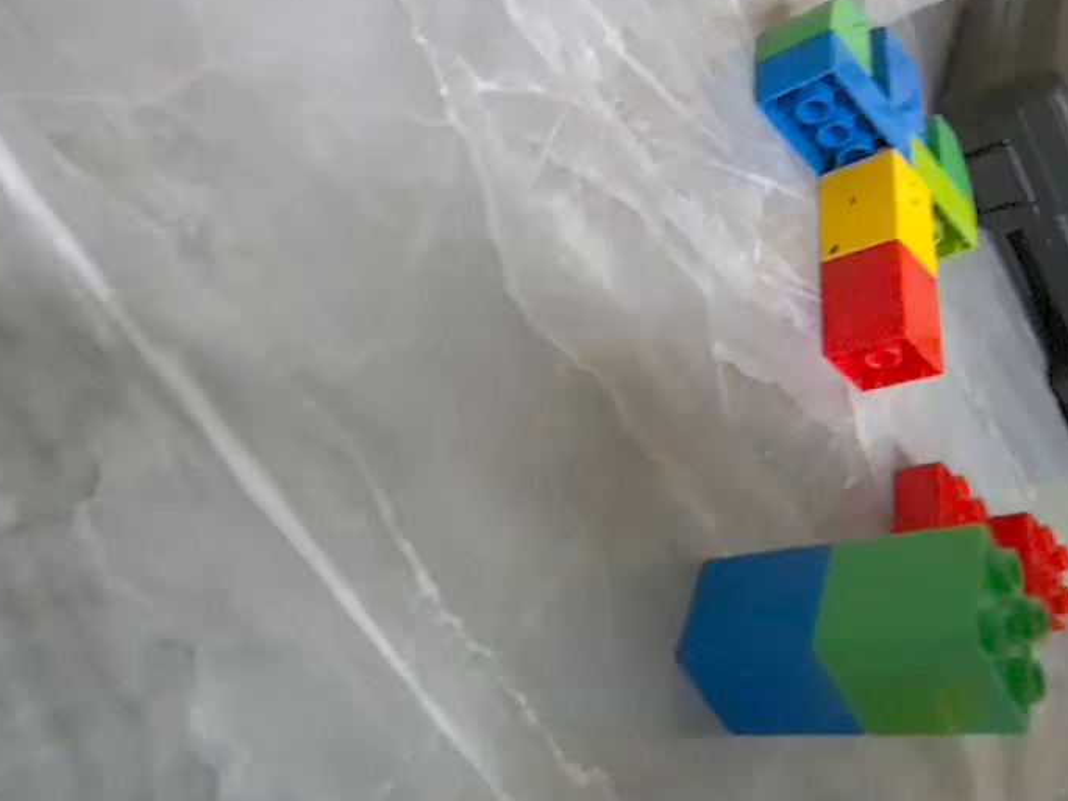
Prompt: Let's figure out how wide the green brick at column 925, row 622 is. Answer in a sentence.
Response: In reality, the green brick at column 925, row 622 is 5.1 centimeters wide.

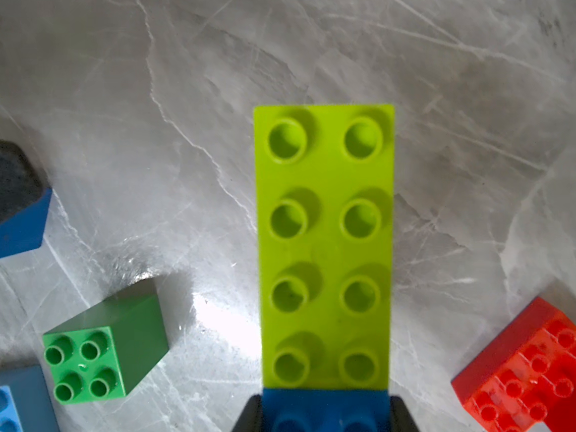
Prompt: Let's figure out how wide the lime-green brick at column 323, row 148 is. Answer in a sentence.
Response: In reality, the lime-green brick at column 323, row 148 is 3.0 centimeters wide.

